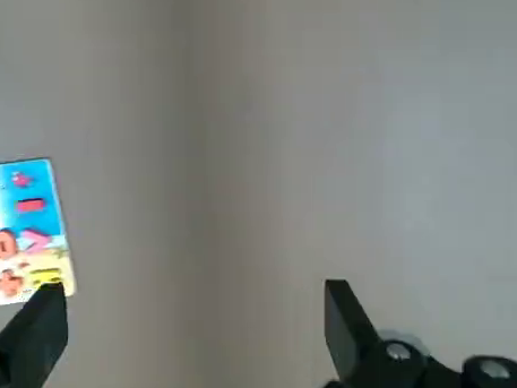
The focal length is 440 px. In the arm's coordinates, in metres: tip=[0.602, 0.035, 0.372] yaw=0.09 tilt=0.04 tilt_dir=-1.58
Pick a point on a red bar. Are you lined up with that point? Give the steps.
Red bar: pixel (26, 206)
Going straight down, the gripper lands at: (218, 127)
Error right in the image ~ -0.234 m
Error up in the image ~ -0.093 m
Image right, in the arm's axes = (cos(yaw), sin(yaw)) = (cos(0.09), sin(0.09)) = (0.996, 0.090)
Image up, in the arm's axes = (-sin(yaw), cos(yaw)) = (-0.090, 0.996)
Move = error right * image right + error up * image up = -0.234 * (0.996, 0.090) + (-0.093) * (-0.090, 0.996) = (-0.225, -0.114) m
Goal = tip + move = (0.602, 0.035) + (-0.225, -0.114) = (0.377, -0.079) m
Distance to move = sqrt((-0.225)**2 + (-0.114)**2) = 0.252 m
Lined up (within 0.02 m)? 0.252 >= 0.02, so no
